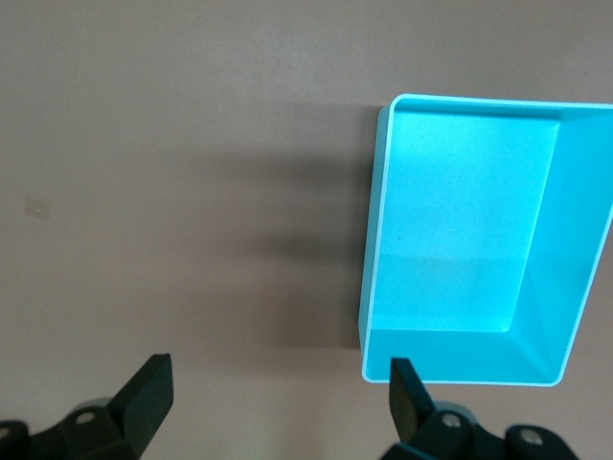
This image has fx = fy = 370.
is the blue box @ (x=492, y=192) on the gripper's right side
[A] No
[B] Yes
B
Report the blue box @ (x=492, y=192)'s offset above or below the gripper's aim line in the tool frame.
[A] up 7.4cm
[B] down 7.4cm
A
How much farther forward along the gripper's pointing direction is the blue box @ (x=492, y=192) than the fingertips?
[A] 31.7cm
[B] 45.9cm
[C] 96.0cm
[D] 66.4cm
A
